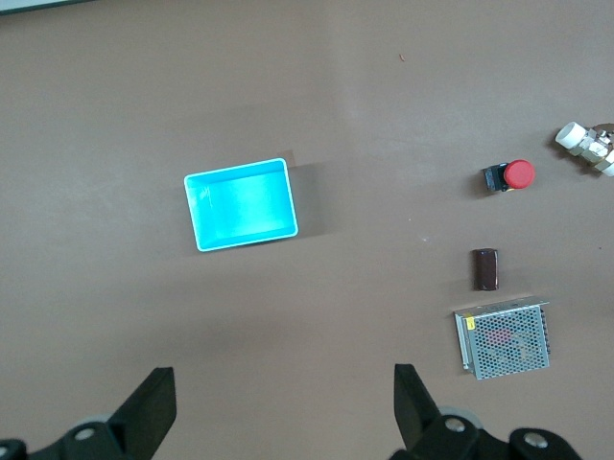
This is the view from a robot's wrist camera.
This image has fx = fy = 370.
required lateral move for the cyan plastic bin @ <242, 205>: Left
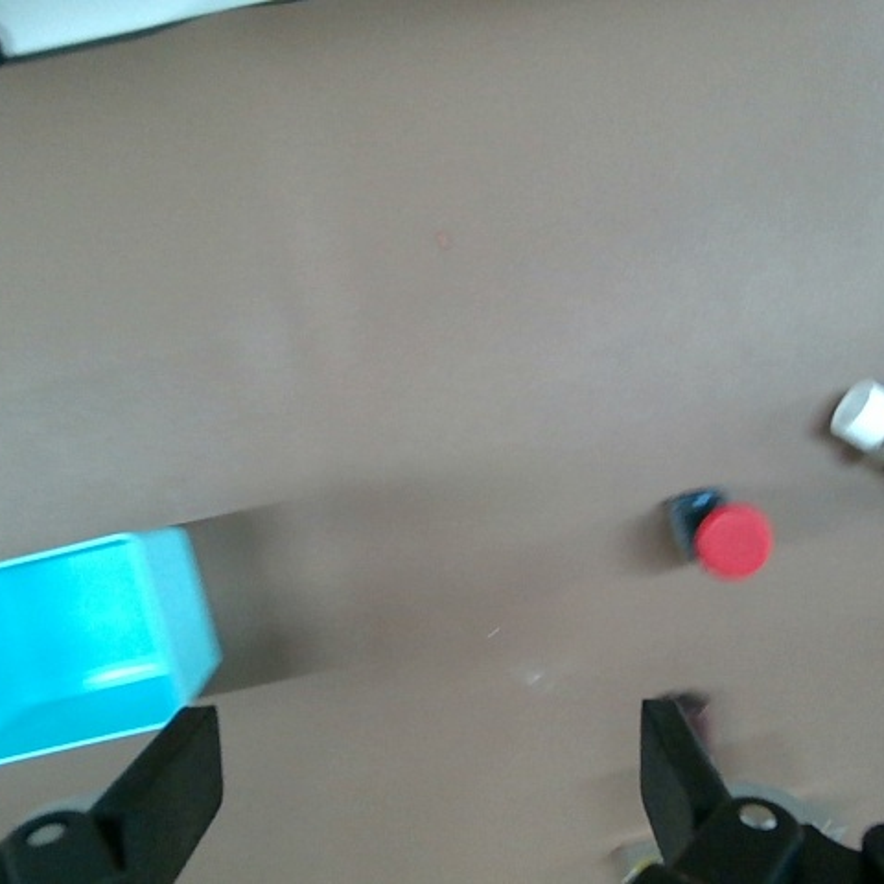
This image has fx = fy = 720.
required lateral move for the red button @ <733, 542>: Right
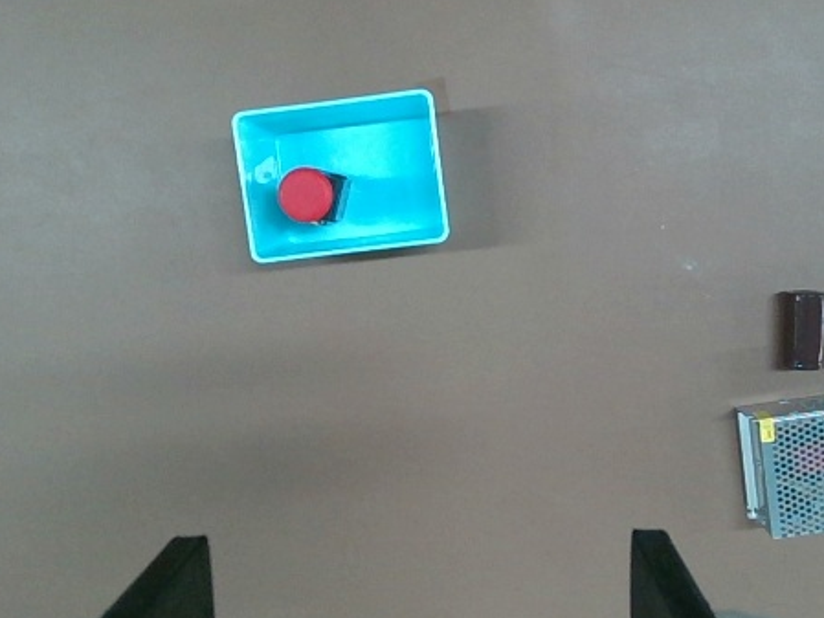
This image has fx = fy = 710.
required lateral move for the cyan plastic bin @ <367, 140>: Left
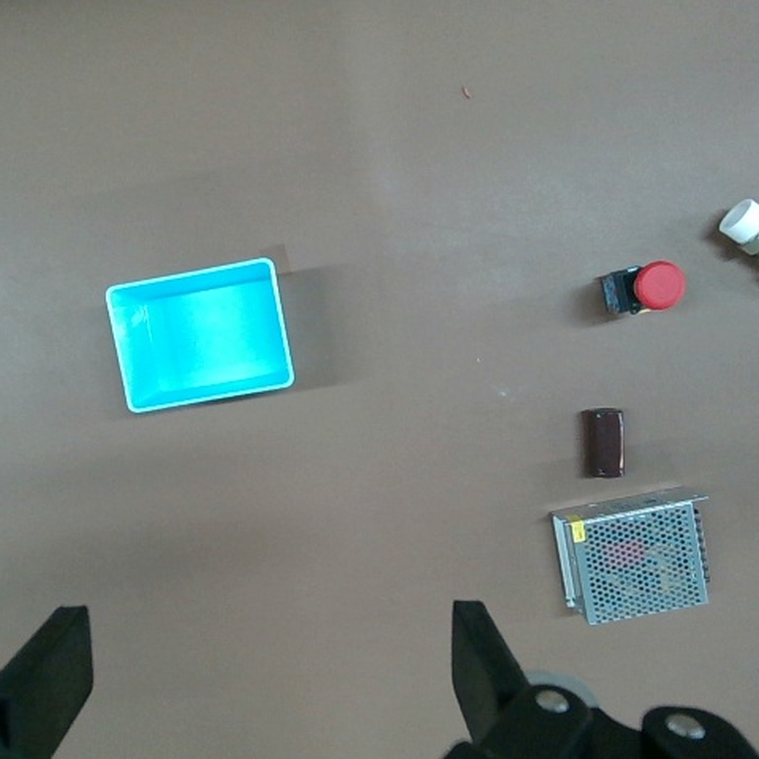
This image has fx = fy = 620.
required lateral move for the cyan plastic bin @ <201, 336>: Left
